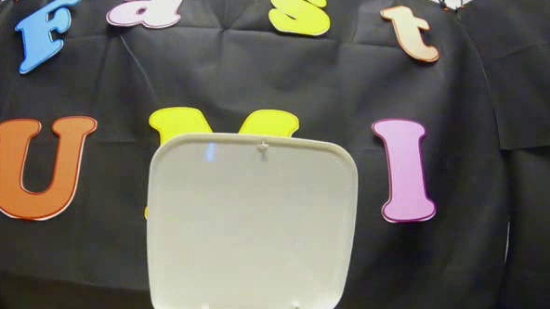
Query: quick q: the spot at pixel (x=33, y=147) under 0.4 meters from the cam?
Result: no
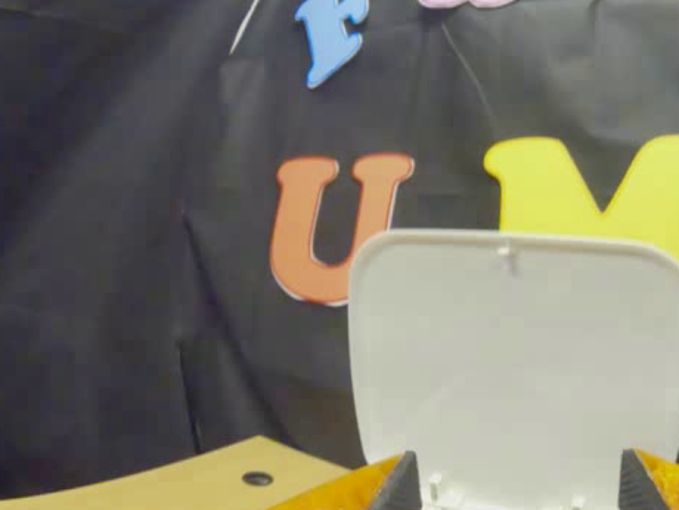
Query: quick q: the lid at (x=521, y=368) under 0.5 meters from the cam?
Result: yes
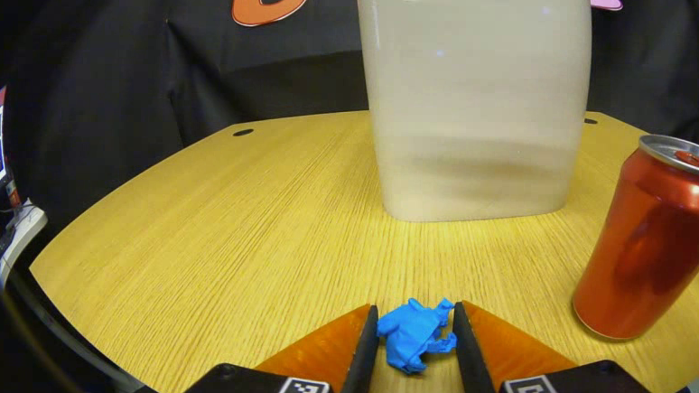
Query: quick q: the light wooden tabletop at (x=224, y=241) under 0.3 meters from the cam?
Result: yes
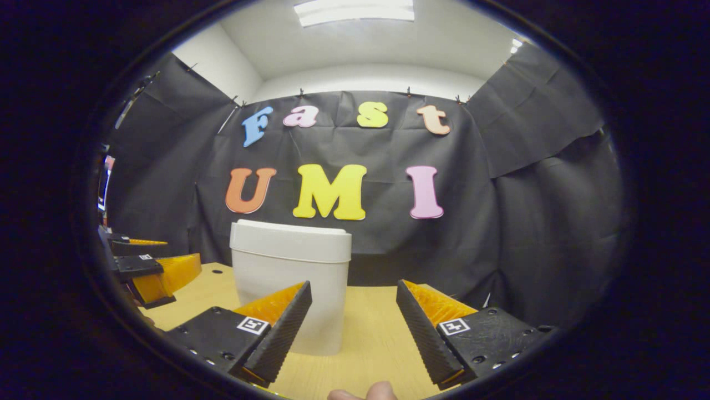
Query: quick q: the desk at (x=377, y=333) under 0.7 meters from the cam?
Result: yes
